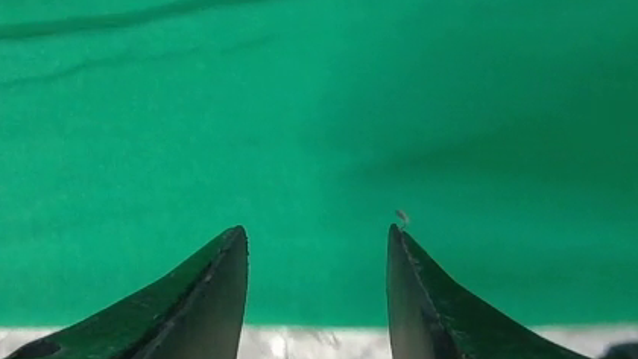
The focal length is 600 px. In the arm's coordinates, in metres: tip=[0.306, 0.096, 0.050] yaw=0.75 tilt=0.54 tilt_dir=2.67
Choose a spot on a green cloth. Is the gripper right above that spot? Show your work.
Green cloth: at (135, 32)
Going straight down, the gripper lands at: (346, 184)
Offset right in the image ≈ -0.063 m
Offset up in the image ≈ 0.045 m
Image right, in the arm's axes = (cos(yaw), sin(yaw)) = (cos(0.75), sin(0.75)) = (0.732, 0.682)
Image up, in the arm's axes = (-sin(yaw), cos(yaw)) = (-0.682, 0.732)
Move = offset right × image right + offset up × image up = -0.063 × (0.732, 0.682) + 0.045 × (-0.682, 0.732) = (-0.077, -0.010) m
Target = tip + move = (0.306, 0.096) + (-0.077, -0.010) = (0.229, 0.086) m
Length of the move = √((-0.077)² + (-0.010)²) = 0.078 m
Lined up (within 0.02 m)? 0.078 ≥ 0.02, so no
